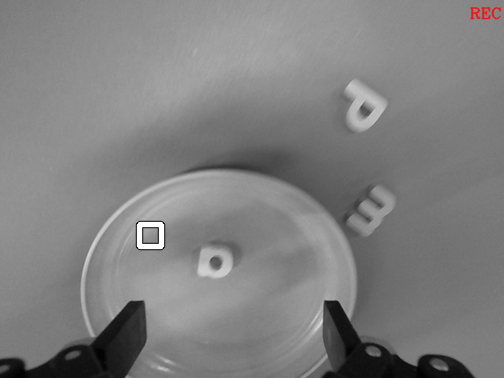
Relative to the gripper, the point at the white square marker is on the left.
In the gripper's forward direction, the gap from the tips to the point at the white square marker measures 2.4in.
